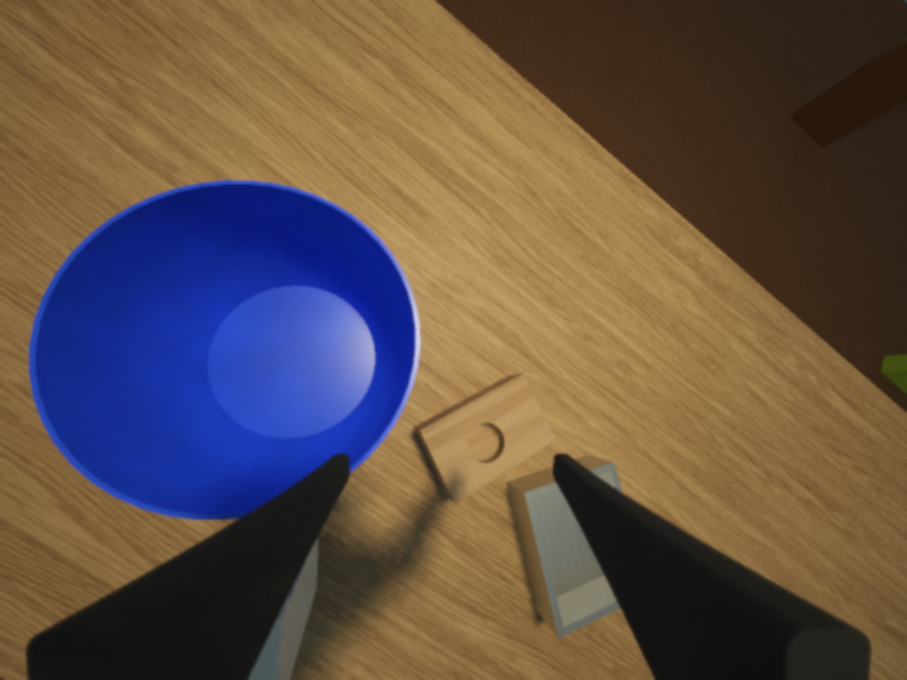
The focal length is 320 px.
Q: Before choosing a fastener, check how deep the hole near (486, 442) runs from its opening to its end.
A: 13 millimetres.
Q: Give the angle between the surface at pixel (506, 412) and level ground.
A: 0 deg.
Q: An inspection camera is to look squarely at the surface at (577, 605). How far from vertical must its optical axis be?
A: 90 deg.
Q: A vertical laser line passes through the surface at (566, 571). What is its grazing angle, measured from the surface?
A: 90 deg.
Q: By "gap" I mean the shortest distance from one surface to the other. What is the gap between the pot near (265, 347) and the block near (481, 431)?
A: 34 millimetres.
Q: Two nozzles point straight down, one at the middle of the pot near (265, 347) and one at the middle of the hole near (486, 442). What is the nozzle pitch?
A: 169 millimetres.
